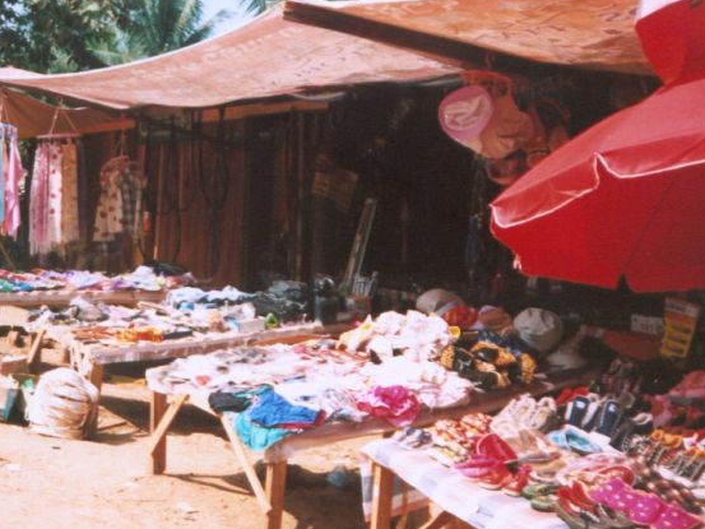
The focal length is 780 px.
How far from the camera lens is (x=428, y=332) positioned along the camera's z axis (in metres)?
5.11

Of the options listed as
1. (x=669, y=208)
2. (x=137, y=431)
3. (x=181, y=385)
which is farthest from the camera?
(x=137, y=431)

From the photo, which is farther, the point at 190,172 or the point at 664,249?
the point at 190,172

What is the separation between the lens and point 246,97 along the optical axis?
737 cm

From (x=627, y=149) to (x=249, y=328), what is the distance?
4281 millimetres

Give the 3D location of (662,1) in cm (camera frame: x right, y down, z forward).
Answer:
(104, -89, 273)

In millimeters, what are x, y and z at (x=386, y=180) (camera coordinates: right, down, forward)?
(313, -780, 7303)

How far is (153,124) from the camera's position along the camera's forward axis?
9.25 metres

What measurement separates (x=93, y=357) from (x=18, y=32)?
8.02 meters

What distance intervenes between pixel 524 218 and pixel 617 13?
122 centimetres

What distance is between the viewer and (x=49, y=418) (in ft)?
18.0

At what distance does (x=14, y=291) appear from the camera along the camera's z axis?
7.67 metres

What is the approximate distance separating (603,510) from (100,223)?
7833 millimetres

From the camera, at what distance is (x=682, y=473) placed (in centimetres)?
313

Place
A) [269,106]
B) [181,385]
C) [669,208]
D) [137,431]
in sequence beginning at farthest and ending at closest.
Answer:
[269,106] > [137,431] > [181,385] > [669,208]

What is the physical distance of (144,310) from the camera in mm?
7294

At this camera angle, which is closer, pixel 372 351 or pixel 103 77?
pixel 372 351

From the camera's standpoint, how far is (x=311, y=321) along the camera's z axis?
6837 mm

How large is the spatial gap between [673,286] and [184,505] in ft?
9.68

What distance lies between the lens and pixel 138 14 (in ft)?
70.5

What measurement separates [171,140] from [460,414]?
20.8 ft

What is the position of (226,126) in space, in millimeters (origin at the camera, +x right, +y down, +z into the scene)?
(-1499, -1635, 9191)

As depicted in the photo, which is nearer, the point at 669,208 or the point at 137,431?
the point at 669,208
